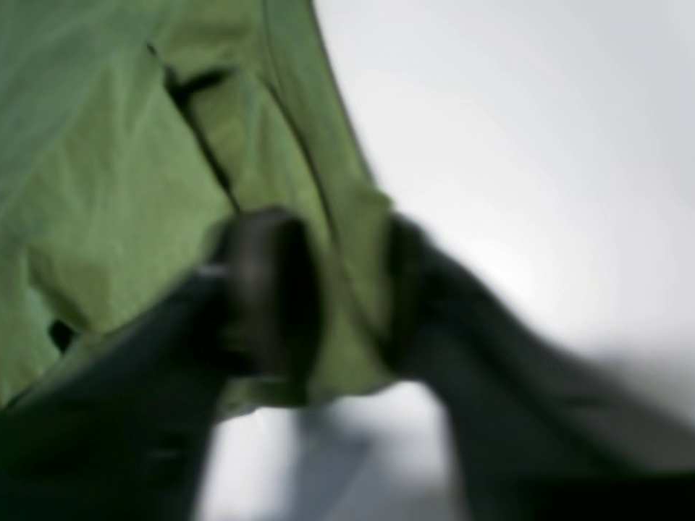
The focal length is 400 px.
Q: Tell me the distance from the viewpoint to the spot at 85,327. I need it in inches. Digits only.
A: 5.9
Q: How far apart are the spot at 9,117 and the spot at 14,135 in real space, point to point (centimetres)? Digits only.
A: 2.0
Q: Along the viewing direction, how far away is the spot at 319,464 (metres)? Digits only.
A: 0.131
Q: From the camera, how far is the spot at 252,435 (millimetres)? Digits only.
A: 141
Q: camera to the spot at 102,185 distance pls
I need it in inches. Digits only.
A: 6.9
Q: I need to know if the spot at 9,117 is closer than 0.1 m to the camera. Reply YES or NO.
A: NO
